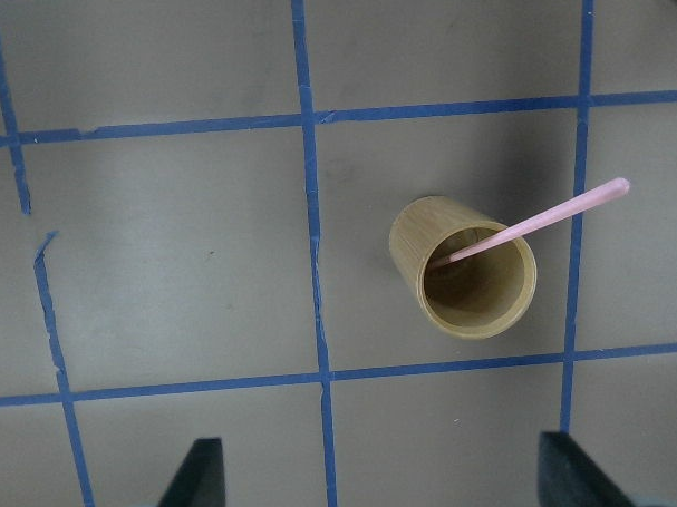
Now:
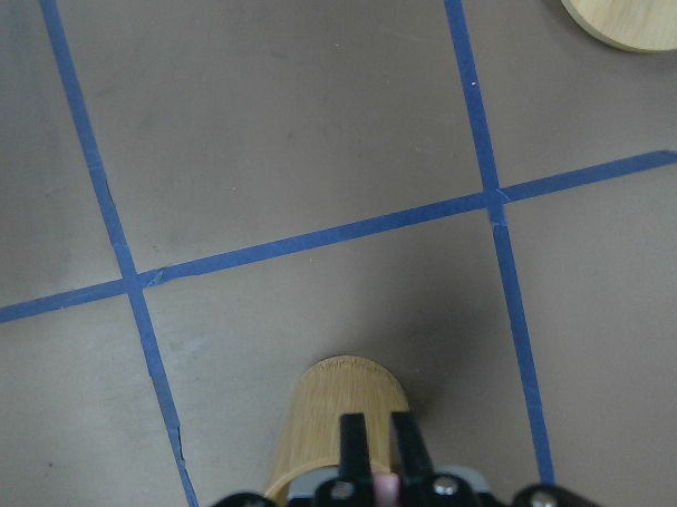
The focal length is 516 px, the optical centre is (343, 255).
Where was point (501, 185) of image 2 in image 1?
[591, 93]
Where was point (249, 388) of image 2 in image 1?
[378, 214]
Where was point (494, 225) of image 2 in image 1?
[579, 121]
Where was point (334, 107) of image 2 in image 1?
[488, 10]
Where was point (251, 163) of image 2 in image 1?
[418, 41]
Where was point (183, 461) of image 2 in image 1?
[316, 263]
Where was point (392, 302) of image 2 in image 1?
[495, 166]
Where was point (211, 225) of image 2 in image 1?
[377, 84]
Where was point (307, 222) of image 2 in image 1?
[449, 94]
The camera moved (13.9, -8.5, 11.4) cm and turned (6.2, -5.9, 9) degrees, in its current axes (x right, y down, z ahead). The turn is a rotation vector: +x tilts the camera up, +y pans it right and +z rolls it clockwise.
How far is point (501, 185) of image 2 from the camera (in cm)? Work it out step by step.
Match in image 1: (591, 93)
Lens distortion: small
With the camera's turn undone = (591, 93) rotated by (-6.2, 5.9, -9) degrees = (625, 104)
Shift in x = 625 - 501 = 124 px
Pixels from centre = 625 - 343 = 282 px
Depth = (focal length * move right - pixels from centre * move ahead) / shift = (516 * 13.9 - 282 * 11.4) / 124 = (7172.4 - 3214.8) / 124 = 3957.6 / 124 = 31.9 cm
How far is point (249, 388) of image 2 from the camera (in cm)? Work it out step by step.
Match in image 1: (378, 214)
Lens distortion: small
With the camera's turn undone = (378, 214) rotated by (-6.2, 5.9, -9) degrees = (429, 260)
Shift in x = 429 - 249 = 180 px
Pixels from centre = 429 - 343 = 86 px
Depth = (focal length * move right - pixels from centre * move ahead) / shift = (516 * 13.9 - 86 * 11.4) / 180 = (7172.4 - 980.4) / 180 = 6192 / 180 = 34.4 cm
